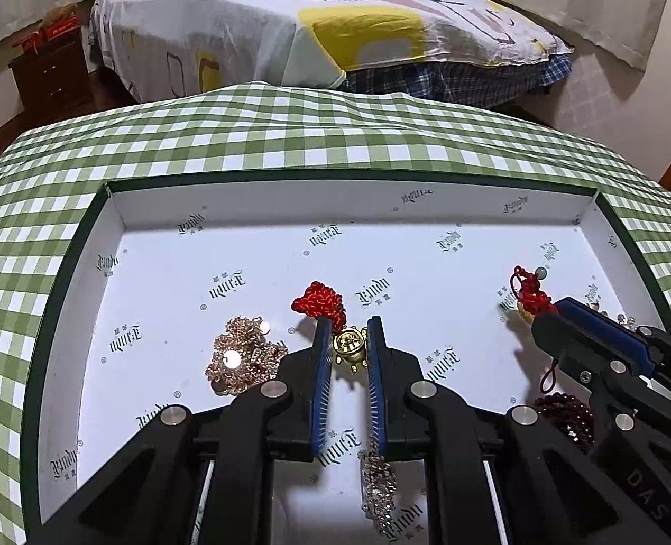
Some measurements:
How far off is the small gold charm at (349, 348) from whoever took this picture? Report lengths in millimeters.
133
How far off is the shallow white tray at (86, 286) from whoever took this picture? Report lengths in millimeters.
129
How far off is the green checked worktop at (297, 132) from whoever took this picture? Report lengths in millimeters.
224
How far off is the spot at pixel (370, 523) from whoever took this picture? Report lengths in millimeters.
98
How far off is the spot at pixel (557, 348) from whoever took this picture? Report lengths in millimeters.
113
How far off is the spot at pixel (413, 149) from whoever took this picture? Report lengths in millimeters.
213
